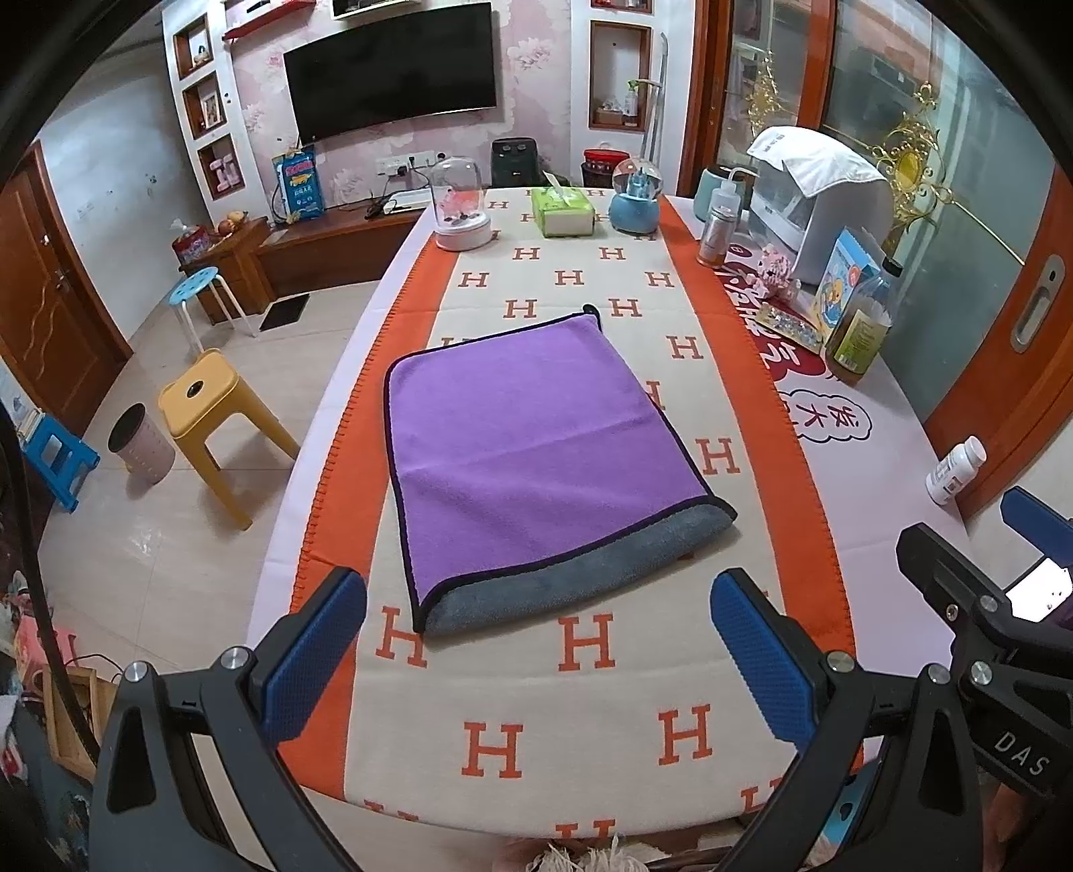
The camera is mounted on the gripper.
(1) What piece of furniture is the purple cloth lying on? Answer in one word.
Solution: Table
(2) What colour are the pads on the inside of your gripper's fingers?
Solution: Dark blue
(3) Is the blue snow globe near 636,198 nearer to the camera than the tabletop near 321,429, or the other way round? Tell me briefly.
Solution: The tabletop is nearer.
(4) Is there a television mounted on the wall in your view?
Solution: Yes, there is.
